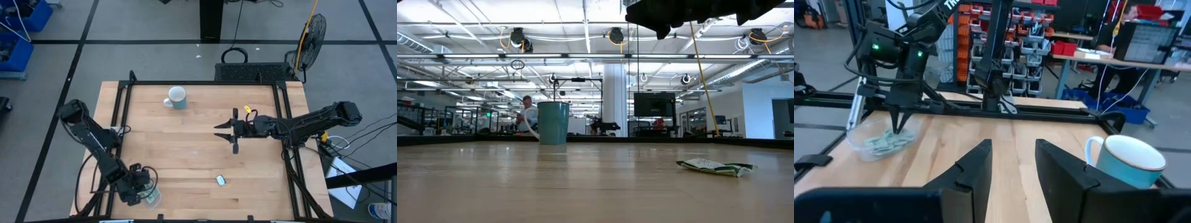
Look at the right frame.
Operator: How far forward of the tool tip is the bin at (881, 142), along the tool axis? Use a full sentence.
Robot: The approach-axis offset between the TCP and the bin at (881, 142) is 29.7cm.
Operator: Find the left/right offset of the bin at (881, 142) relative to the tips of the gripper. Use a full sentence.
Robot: The left/right displacement of the bin at (881, 142) relative to the tool tip is 26.4cm to the left.
